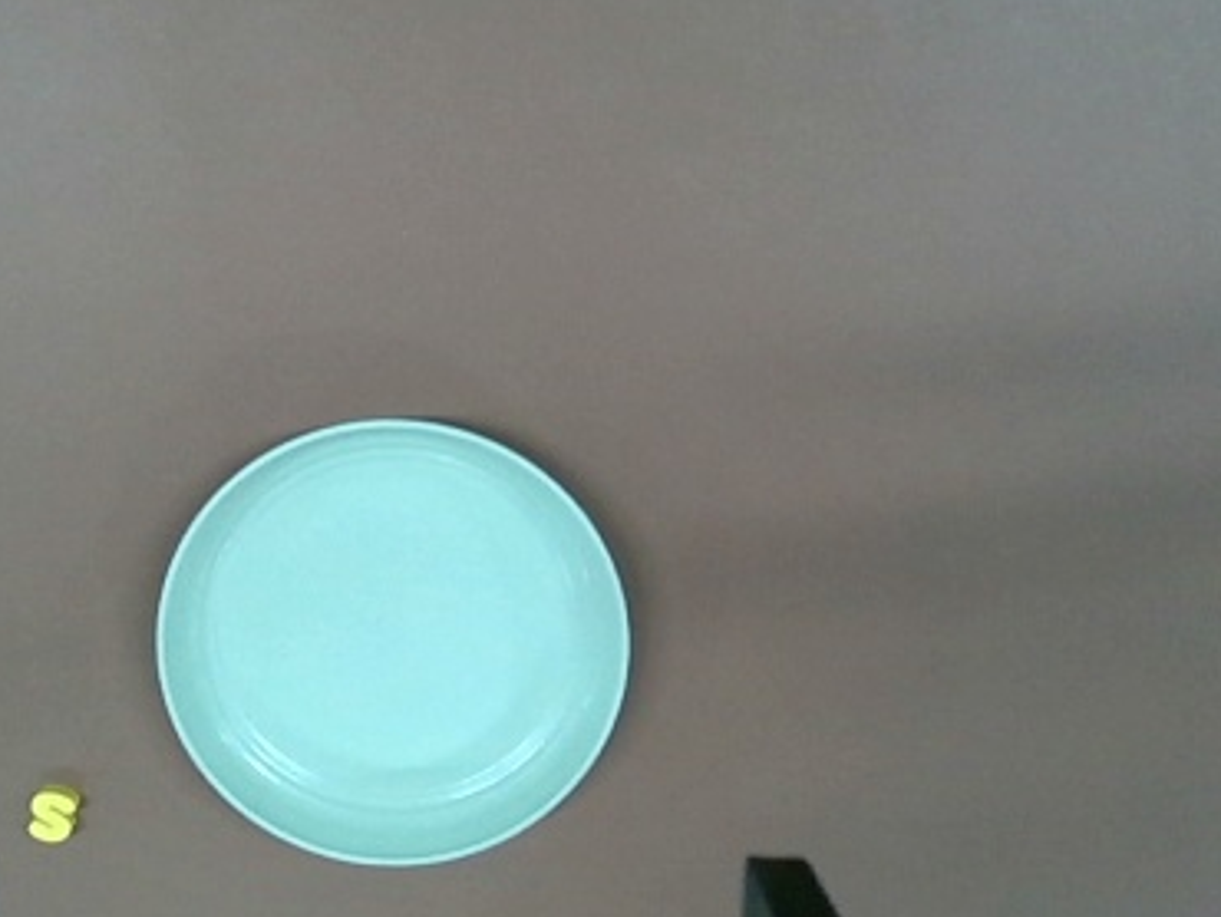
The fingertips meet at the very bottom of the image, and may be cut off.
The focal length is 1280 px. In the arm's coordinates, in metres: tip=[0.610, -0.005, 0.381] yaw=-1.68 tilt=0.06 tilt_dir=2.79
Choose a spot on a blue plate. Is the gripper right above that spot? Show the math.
Blue plate: at (394, 631)
Going straight down, the gripper lands at: (441, 409)
Offset right in the image ≈ -0.022 m
Offset up in the image ≈ -0.097 m
Image right, in the arm's axes = (cos(yaw), sin(yaw)) = (cos(-1.68), sin(-1.68)) = (-0.109, -0.994)
Image up, in the arm's axes = (-sin(yaw), cos(yaw)) = (0.994, -0.109)
Move = offset right × image right + offset up × image up = -0.022 × (-0.109, -0.994) + (-0.097) × (0.994, -0.109) = (-0.094, 0.032) m
Target = tip + move = (0.610, -0.005) + (-0.094, 0.032) = (0.516, 0.027) m
Distance to move = √((-0.094)² + 0.032²) = 0.099 m
Lined up (within 0.02 m)? 0.099 ≥ 0.02, so no
